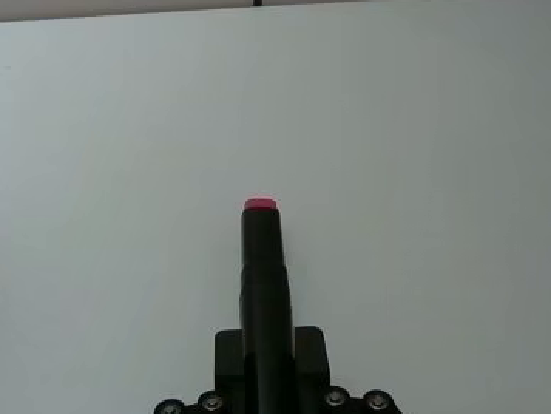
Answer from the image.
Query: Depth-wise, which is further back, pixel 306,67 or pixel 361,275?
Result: pixel 306,67
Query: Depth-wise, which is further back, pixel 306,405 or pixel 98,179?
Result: pixel 98,179
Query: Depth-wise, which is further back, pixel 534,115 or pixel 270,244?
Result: pixel 534,115
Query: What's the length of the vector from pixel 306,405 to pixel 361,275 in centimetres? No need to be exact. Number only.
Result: 8
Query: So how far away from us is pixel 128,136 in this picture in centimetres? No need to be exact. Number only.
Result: 26
